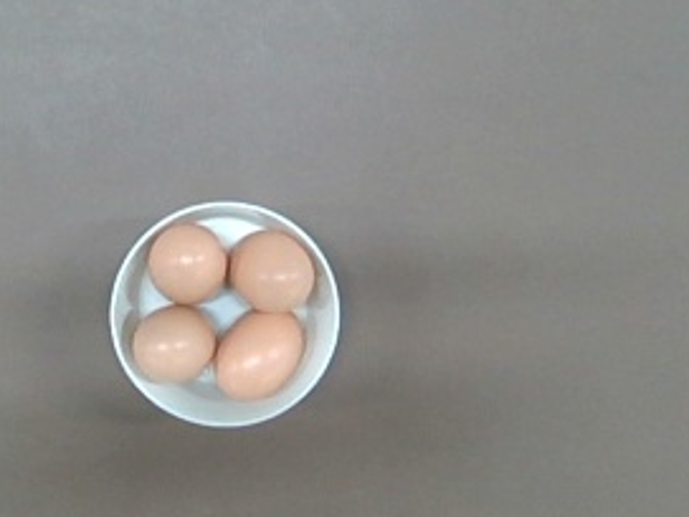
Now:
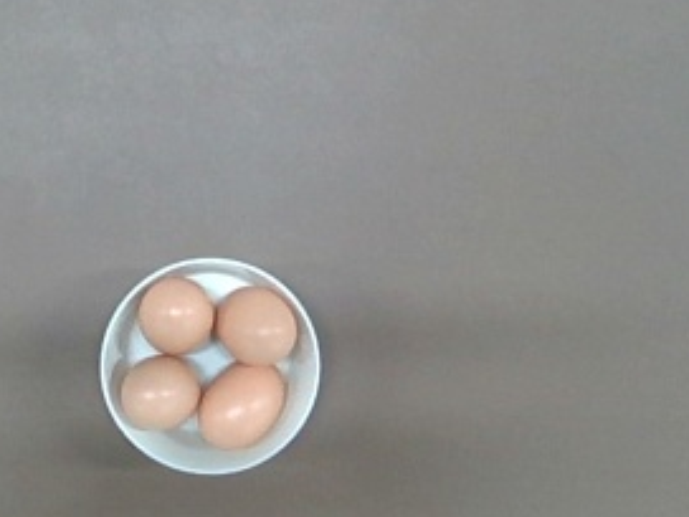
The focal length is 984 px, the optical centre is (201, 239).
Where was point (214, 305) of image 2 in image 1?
[226, 251]
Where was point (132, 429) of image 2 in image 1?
[146, 383]
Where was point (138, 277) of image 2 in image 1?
[146, 225]
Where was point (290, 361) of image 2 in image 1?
[307, 306]
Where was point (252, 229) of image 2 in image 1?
[263, 170]
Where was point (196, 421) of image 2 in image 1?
[212, 373]
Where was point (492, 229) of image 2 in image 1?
[516, 162]
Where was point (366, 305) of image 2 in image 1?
[385, 246]
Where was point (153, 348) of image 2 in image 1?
[164, 298]
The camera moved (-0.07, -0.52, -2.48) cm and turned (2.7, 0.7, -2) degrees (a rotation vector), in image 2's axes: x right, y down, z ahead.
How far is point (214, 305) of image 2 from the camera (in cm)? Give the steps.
Same point in image 1: (226, 251)
Lens distortion: small
With the camera's turn undone = (226, 251) rotated by (-2.7, -0.7, 2) degrees = (213, 298)
Parallax in y = 298 - 305 = -7 px, too small to triangulate
Depth by eye ≈ 55.7 cm
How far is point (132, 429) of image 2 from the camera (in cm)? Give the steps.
Same point in image 1: (146, 383)
Lens distortion: small
With the camera's turn undone = (146, 383) rotated by (-2.7, -0.7, 2) degrees = (128, 429)
Parallax in x = 128 - 132 = -4 px, too small to triangulate
Depth by eye ≈ 54.0 cm
